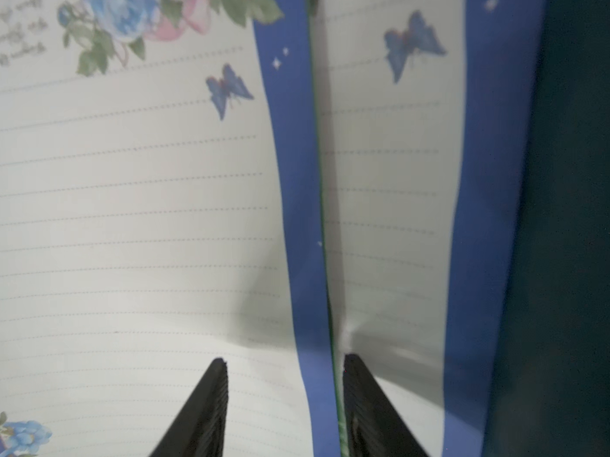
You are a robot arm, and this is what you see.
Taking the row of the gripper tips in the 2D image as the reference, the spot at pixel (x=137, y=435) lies below it.
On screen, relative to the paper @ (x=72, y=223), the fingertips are lower.
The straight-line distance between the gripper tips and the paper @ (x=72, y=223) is 8.4 cm.
